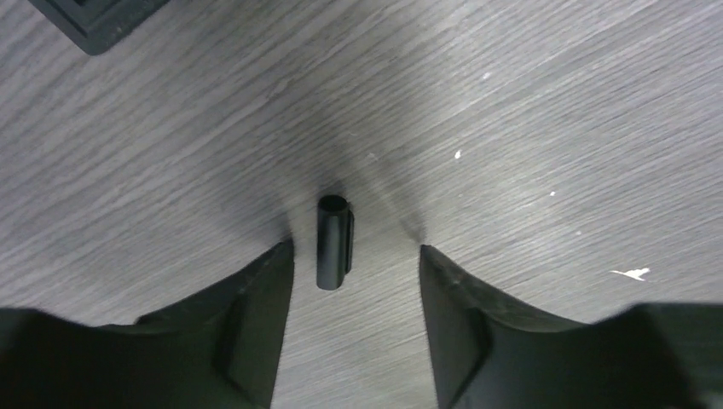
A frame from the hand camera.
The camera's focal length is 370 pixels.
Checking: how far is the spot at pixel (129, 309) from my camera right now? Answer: 6.6 inches
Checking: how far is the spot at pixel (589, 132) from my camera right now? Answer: 5.0 inches
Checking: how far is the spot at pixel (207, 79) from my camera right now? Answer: 4.1 inches
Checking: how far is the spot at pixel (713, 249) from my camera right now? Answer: 6.9 inches
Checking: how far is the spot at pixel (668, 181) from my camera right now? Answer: 5.7 inches
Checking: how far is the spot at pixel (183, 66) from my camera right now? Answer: 4.0 inches
